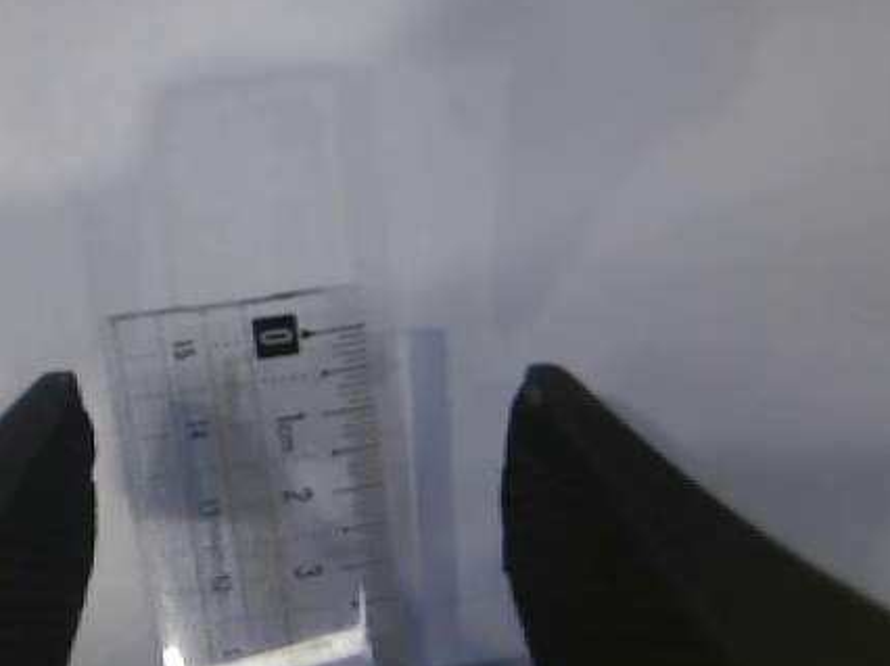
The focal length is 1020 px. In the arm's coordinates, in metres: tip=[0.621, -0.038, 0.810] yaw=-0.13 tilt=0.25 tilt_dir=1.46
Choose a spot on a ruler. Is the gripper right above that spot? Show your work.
Ruler: at (258, 495)
Spot straight below the gripper: (292, 397)
Error right in the image ~ -0.004 m
Error up in the image ~ -0.013 m
Image right, in the arm's axes = (cos(yaw), sin(yaw)) = (cos(-0.13), sin(-0.13)) = (0.992, -0.130)
Image up, in the arm's axes = (-sin(yaw), cos(yaw)) = (0.130, 0.992)
Move = error right * image right + error up * image up = -0.004 * (0.992, -0.130) + (-0.013) * (0.130, 0.992) = (-0.006, -0.012) m
Goal = tip + move = (0.621, -0.038) + (-0.006, -0.012) = (0.615, -0.050) m
Distance to move = sqrt((-0.006)**2 + (-0.012)**2) = 0.013 m
Lined up (within 0.02 m)? 0.013 < 0.02, so yes
